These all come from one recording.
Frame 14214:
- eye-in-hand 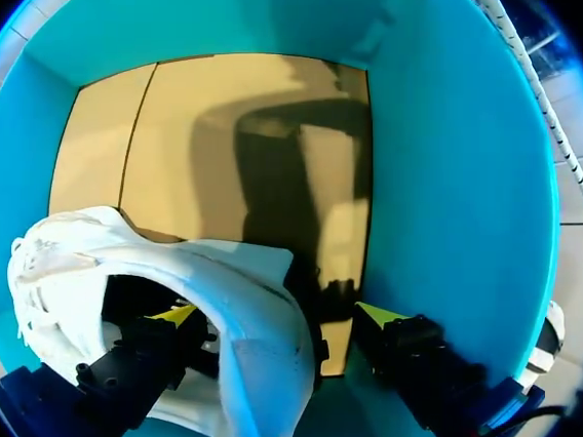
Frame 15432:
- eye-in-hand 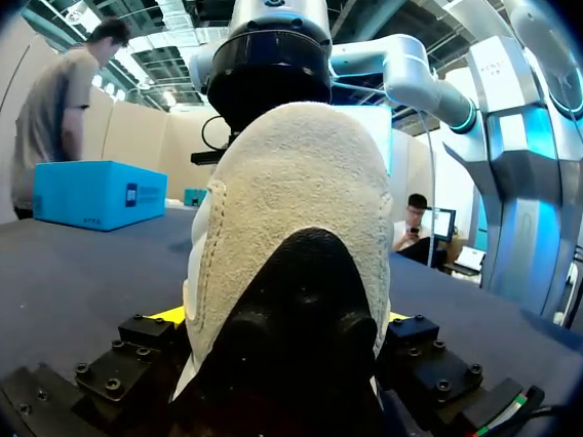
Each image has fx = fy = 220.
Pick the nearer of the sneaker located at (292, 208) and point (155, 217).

The sneaker located at (292, 208).

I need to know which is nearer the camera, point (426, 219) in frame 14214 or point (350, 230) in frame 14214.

Point (426, 219) in frame 14214.

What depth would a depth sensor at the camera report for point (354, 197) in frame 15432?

7.0 centimeters.

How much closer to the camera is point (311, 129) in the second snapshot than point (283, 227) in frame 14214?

8.3 centimeters.

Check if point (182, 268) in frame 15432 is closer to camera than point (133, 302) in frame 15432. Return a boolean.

False

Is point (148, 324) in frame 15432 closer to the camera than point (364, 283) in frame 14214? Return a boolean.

True

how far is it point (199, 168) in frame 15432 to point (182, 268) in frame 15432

242.9 centimeters.

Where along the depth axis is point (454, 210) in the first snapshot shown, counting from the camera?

7.3 centimeters.

